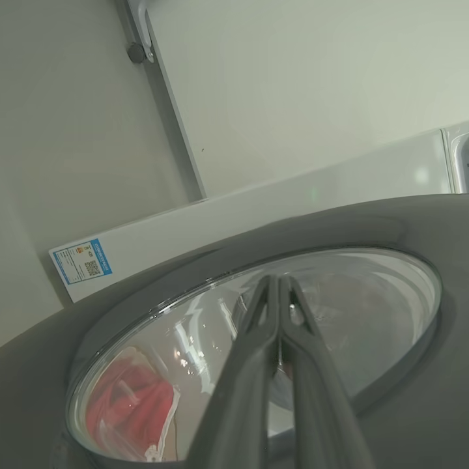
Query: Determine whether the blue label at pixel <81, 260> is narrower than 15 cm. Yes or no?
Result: yes
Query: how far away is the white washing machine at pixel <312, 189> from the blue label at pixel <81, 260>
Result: 42.5 cm
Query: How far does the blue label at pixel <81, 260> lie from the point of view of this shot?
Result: 56.1 cm
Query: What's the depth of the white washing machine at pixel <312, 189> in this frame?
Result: 45.5 cm
